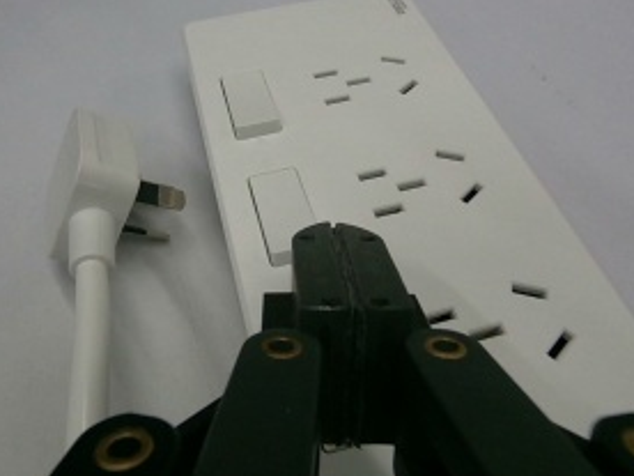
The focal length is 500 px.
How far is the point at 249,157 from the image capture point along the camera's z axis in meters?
0.14

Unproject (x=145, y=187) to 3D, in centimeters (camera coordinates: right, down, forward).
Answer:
(-4.9, -1.4, 14.0)

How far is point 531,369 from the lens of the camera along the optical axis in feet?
0.35

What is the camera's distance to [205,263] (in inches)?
5.86

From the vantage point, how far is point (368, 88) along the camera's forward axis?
0.513 ft

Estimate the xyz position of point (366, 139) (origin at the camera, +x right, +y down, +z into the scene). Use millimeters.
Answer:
(14, -28, 144)

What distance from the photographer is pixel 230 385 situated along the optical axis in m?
0.06

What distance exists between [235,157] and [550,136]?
4.43 inches

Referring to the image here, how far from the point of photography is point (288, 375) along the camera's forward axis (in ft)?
0.21

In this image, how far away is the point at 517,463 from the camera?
0.05 m

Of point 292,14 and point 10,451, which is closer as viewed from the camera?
point 10,451

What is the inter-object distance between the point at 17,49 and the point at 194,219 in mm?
127

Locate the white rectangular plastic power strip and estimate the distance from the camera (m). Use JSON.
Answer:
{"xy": [446, 175], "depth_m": 0.137}

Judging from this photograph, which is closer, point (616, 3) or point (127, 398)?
point (127, 398)

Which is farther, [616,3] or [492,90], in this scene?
[616,3]

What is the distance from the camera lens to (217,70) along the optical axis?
0.530 ft

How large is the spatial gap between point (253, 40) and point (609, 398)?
145 mm

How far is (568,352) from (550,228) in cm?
3.3
